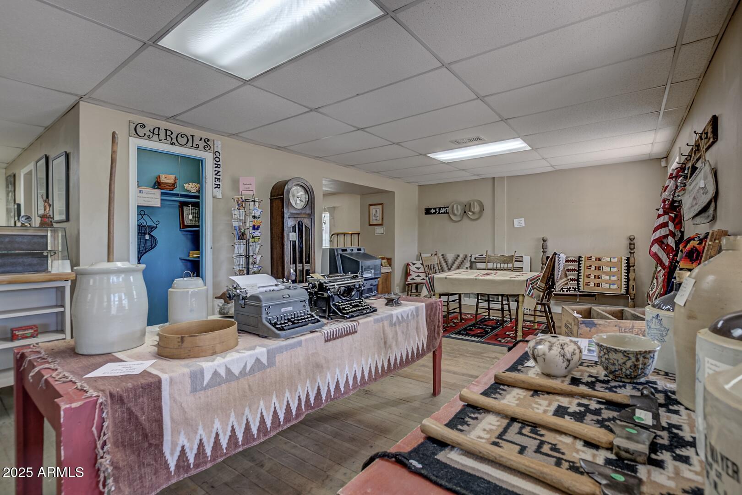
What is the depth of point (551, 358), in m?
1.054
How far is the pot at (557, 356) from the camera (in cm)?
112.0
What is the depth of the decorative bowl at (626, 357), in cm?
91.5
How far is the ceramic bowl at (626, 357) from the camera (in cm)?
91.5
